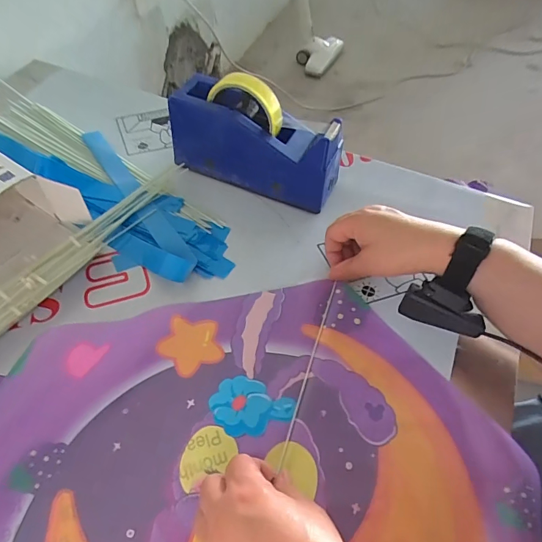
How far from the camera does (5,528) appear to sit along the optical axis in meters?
0.306

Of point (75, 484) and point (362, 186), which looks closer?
point (75, 484)

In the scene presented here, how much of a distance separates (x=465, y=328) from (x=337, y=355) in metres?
0.115

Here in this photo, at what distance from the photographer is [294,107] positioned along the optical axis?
1.317 meters

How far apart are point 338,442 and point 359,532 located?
0.066m

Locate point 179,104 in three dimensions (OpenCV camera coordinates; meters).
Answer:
(-0.102, -0.186, 0.462)

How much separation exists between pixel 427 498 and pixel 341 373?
117 millimetres

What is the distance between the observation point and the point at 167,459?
13.43 inches

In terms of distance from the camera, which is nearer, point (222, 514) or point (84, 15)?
point (222, 514)

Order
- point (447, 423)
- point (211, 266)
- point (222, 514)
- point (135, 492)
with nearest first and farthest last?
point (222, 514)
point (135, 492)
point (447, 423)
point (211, 266)

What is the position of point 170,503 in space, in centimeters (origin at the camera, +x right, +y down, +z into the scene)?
(-7.9, 18.3, 32.3)

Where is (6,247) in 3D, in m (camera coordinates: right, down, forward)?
(-0.291, -0.026, 0.448)

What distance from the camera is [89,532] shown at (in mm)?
308

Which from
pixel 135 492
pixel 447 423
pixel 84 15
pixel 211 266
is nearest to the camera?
pixel 135 492

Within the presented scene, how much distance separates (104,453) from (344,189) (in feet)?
1.301

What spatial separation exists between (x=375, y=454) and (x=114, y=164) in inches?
17.81

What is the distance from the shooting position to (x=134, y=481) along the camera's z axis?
1.081 feet

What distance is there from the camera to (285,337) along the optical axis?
409mm

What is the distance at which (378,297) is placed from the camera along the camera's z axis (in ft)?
1.451

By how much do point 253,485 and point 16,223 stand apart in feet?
1.294

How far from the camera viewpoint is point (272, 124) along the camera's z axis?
457mm

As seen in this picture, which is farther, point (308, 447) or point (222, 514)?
point (308, 447)

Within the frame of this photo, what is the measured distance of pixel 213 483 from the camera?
11.74 inches
